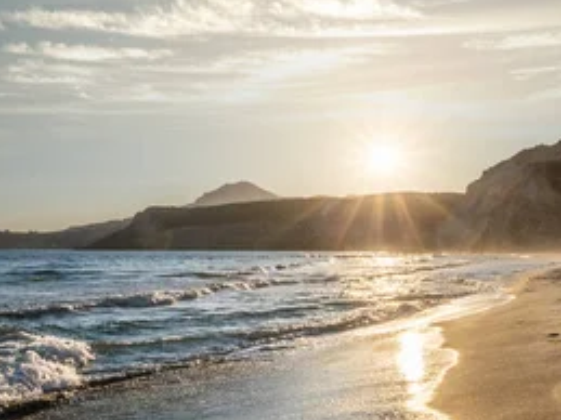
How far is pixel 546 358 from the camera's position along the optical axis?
9.61m

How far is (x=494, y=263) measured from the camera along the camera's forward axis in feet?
175

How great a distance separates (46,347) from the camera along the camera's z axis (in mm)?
13438

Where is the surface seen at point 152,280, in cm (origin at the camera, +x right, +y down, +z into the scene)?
(-635, 361, 3975)

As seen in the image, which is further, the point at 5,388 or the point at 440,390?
the point at 5,388

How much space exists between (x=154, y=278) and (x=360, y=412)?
35686 millimetres

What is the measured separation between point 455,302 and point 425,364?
1191cm

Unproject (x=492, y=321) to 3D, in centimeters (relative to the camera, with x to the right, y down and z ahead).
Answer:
(440, 231, 1524)

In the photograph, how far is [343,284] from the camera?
107 ft

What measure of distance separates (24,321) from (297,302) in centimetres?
802

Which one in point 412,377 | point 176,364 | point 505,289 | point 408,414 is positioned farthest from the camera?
point 505,289

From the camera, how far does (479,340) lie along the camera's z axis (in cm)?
1262

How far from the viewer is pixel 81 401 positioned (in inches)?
380

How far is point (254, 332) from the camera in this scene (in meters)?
16.1

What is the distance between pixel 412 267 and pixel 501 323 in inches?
1531

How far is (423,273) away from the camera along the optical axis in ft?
138

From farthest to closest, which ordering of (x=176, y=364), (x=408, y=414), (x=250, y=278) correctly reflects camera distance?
(x=250, y=278), (x=176, y=364), (x=408, y=414)

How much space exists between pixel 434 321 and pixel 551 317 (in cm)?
312

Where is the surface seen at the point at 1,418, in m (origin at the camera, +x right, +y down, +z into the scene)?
(-3.08, 2.35, 8.94)

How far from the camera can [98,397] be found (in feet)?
32.4

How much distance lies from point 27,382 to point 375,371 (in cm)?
470

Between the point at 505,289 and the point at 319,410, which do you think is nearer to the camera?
the point at 319,410

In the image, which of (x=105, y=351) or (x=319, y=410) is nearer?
(x=319, y=410)
